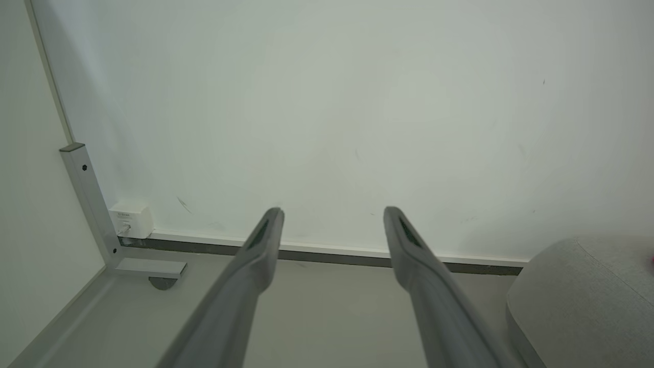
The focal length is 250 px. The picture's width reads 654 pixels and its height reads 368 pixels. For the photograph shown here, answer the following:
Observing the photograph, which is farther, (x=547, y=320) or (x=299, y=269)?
(x=299, y=269)

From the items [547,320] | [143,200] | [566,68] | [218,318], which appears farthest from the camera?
[143,200]

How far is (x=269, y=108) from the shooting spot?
1.910 ft

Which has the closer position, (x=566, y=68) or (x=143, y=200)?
(x=566, y=68)

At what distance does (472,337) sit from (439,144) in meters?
0.639

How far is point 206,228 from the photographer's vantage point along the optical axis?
74.0 centimetres

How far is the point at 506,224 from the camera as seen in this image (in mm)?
740

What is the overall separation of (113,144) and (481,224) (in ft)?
3.422

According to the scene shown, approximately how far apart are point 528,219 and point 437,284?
87.8 centimetres

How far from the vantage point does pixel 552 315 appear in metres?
0.470

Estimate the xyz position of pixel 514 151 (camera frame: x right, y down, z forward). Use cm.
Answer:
(48.3, -11.3, 63.0)

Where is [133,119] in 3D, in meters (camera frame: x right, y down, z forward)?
(-0.476, -0.185, 0.592)

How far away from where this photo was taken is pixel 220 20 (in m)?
0.500

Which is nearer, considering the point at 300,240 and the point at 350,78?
the point at 350,78

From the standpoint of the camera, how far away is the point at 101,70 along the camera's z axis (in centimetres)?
54.2

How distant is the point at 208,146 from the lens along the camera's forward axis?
62.4 centimetres

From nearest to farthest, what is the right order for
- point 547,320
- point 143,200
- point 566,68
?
point 547,320
point 566,68
point 143,200

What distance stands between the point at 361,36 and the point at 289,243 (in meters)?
0.571

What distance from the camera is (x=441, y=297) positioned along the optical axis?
0.067 m

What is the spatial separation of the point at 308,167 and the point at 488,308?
0.651 meters

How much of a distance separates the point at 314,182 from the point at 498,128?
478 millimetres

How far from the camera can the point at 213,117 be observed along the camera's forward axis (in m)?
0.591

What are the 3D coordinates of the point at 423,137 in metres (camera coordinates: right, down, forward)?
(0.238, -0.143, 0.614)
